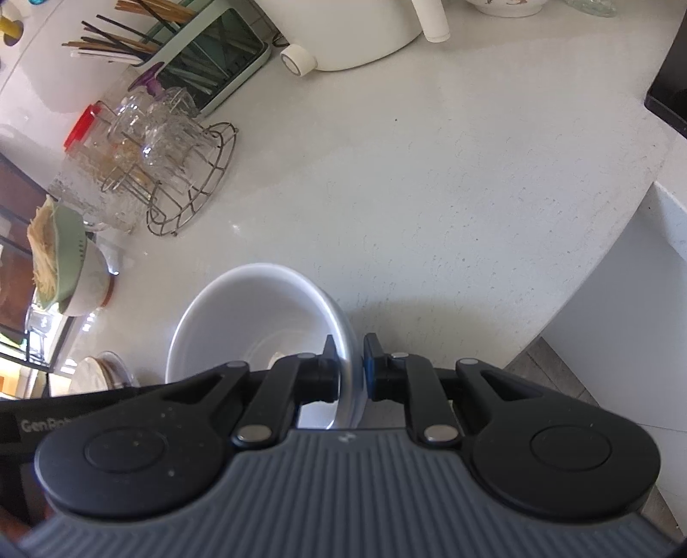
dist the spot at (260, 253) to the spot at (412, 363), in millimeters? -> 180
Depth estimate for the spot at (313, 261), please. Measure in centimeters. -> 22.0
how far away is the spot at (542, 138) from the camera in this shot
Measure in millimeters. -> 179
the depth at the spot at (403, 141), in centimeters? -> 22.7
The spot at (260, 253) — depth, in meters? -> 0.246
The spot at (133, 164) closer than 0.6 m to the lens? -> Yes
